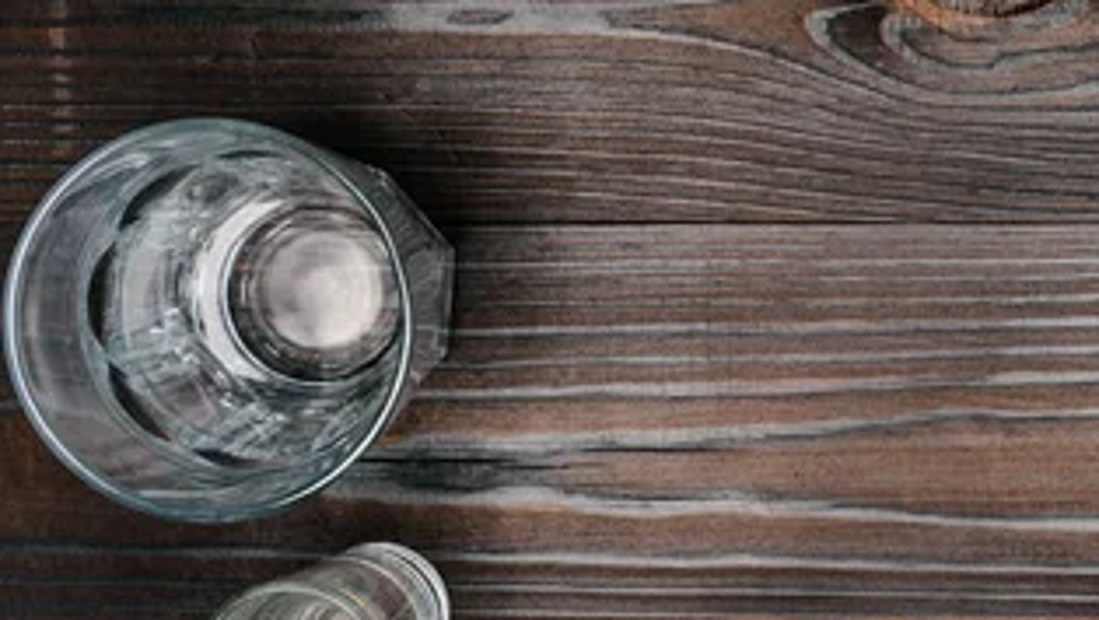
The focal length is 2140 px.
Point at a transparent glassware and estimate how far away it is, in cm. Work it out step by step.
Pixel: (222, 317)
Opposite edges: (8, 359), (449, 274)
Apparent size = √((449 - 8)² + (359 - 274)²) = 449 px
Physical size ≈ 9.7 cm
Depth = focal length · physical size / apparent size = 2140 · 9.7 / 449 = 46.2 cm
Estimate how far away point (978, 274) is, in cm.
49.1
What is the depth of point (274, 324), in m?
0.478
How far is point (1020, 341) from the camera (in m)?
0.490
